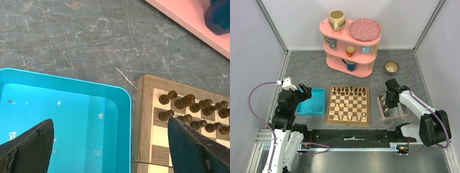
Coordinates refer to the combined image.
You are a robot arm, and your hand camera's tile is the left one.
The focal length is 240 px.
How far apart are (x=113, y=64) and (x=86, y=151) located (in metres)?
0.152

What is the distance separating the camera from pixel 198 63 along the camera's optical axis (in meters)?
0.485

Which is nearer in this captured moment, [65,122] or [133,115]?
[65,122]

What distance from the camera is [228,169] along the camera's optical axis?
7.2 cm

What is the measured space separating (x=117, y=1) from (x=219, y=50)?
22.9 cm

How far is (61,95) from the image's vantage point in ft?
1.182

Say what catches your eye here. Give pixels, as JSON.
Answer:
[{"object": "turquoise tray", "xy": [54, 149]}]

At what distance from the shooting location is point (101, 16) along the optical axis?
43.9 centimetres

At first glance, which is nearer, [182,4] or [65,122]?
[65,122]

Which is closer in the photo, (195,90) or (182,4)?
(195,90)

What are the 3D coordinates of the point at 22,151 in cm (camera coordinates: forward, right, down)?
(9.9, -3.8, 2.7)

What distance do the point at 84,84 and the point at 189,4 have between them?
0.295 m

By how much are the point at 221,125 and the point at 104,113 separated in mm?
200

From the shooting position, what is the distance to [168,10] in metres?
0.467

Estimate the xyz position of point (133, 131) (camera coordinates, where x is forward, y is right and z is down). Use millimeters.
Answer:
(374, 29, 70)

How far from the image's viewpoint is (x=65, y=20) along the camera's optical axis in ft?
1.345

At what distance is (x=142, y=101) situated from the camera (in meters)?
0.382

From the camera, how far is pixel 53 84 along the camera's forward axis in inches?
13.39
